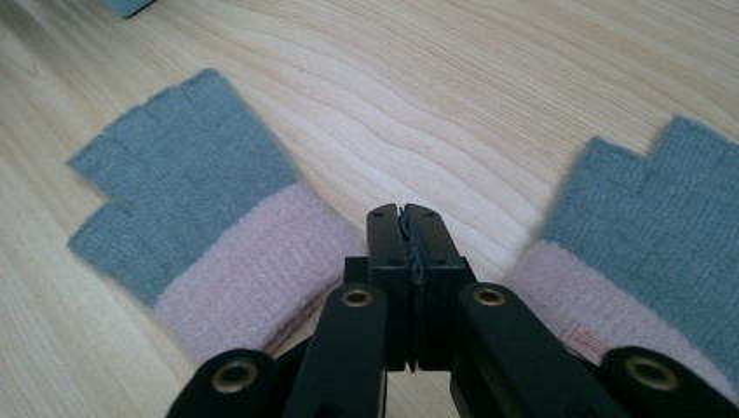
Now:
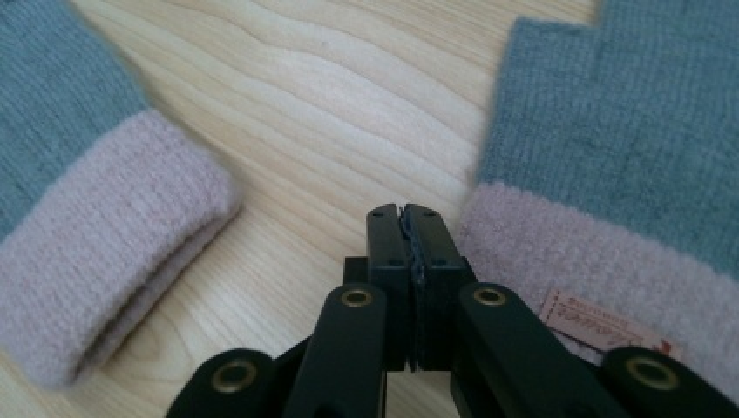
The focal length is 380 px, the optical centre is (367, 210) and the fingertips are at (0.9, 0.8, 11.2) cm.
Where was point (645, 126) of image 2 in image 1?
[667, 236]
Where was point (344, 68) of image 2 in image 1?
[443, 169]
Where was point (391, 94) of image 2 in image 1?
[478, 194]
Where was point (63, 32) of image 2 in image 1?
[232, 112]
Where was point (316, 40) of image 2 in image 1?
[422, 144]
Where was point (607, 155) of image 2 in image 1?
[634, 248]
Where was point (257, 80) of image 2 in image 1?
[374, 168]
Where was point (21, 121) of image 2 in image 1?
[200, 177]
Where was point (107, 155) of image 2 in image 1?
[270, 215]
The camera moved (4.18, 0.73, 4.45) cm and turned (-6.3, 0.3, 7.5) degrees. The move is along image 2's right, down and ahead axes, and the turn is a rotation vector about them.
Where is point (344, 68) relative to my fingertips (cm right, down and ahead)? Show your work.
Match in image 1: (443, 169)
Lens distortion: small
Corrected for the turn = (443, 169) rotated by (6.3, -0.3, -7.5) degrees = (434, 117)
Parallax in x = 434 - 344 = 90 px
Pixels from centre = 434 - 367 = 67 px
Depth = (focal length · move right - pixels from centre · move ahead) / parallax = (380 · 4.18 - 67 · 4.45) / 90 = (1588.4 - 298.15) / 90 = 1290.25 / 90 = 14.3 cm
Right of the camera = (x - centre x) · depth / focal length = (344 - 367) · 14.3 / 380 = -0.9 cm
Down from the camera = (y - centre y) · depth / focal length = (68 - 210) · 14.3 / 380 = -5.3 cm
Offset = (right, down, depth) - fingertips = (-0.9, -5.3, 14.3) - (0.9, 0.8, 11.2) = (-1.8, -6.1, 3.1) cm
If I closed now, would that point be between the fingertips? no
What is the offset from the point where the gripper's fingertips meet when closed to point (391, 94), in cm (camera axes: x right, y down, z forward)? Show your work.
Match in image 1: (478, 194)
Lens distortion: small
Corrected for the turn = (478, 194) rotated by (6.3, -0.3, -7.5) degrees = (471, 137)
Parallax in x = 471 - 391 = 80 px
Pixels from centre = 471 - 367 = 104 px
Depth = (focal length · move right - pixels from centre · move ahead) / parallax = (380 · 4.18 - 104 · 4.45) / 80 = (1588.4 - 462.8) / 80 = 1125.6 / 80 = 14.1 cm
Right of the camera = (x - centre x) · depth / focal length = (391 - 367) · 14.1 / 380 = 0.9 cm
Down from the camera = (y - centre y) · depth / focal length = (94 - 210) · 14.1 / 380 = -4.3 cm
Offset = (right, down, depth) - fingertips = (0.9, -4.3, 14.1) - (0.9, 0.8, 11.2) = (0.0, -5.1, 2.9) cm
If I closed now, would that point be between the fingertips? no
